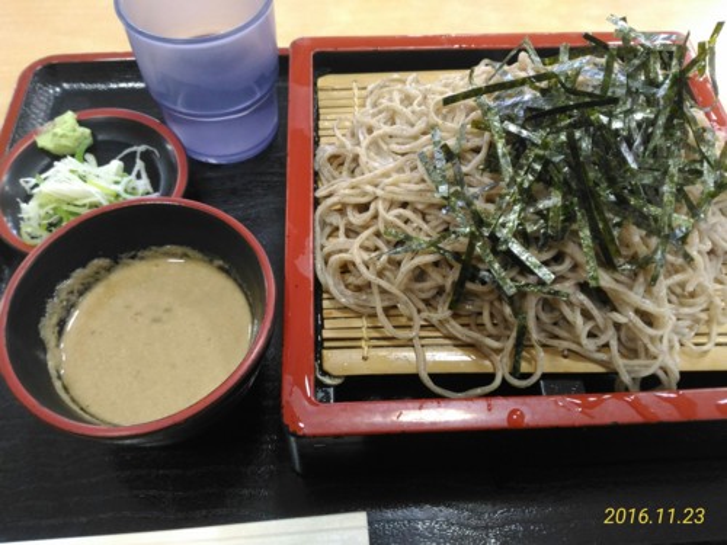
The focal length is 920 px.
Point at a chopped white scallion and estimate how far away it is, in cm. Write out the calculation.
Position in the image: (79, 191)
Opposite edges: (21, 215), (157, 153)
Size in the image = sqrt((157 - 21)^2 + (215 - 153)^2) = 149 px
Physical size: about 6.5 cm
Depth = focal length * physical size / size in the image = 920 * 6.5 / 149 = 40.1 cm
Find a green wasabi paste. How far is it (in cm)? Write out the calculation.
Position in the image: (64, 135)
Opposite edges: (35, 137), (92, 135)
Size in the image = sqrt((92 - 35)^2 + (137 - 135)^2) = 57 px
Physical size: about 2.5 cm
Depth = focal length * physical size / size in the image = 920 * 2.5 / 57 = 40.4 cm
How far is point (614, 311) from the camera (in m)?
0.353
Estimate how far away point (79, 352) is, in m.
0.349
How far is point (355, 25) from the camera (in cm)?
50.6
